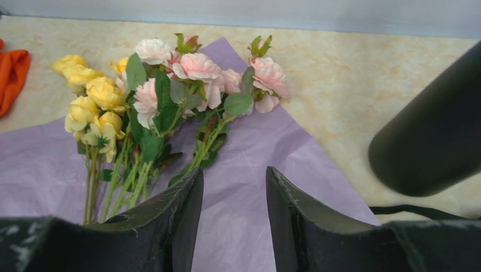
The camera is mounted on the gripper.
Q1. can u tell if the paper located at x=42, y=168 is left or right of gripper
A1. Left.

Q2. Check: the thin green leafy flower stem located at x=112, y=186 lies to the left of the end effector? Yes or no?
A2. Yes.

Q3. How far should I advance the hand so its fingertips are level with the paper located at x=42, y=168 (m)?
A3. About 0.120 m.

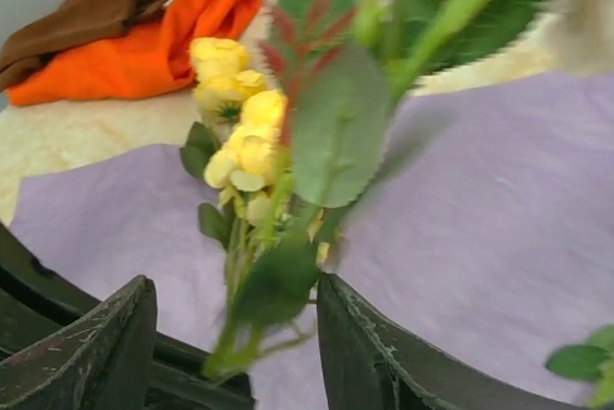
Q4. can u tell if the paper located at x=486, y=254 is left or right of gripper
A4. Right.

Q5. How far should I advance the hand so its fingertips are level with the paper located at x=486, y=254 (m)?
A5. About 0.114 m.

